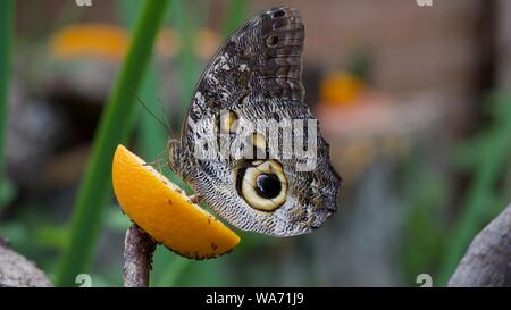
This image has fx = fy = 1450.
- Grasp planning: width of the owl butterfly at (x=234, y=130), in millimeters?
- Probably around 69 millimeters.
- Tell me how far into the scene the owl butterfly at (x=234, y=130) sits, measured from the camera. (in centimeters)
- I'd say 66.3 centimeters.
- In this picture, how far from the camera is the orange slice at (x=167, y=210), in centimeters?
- It's 61.4 centimeters away.
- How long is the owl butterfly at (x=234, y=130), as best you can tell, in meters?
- That's around 0.098 meters.
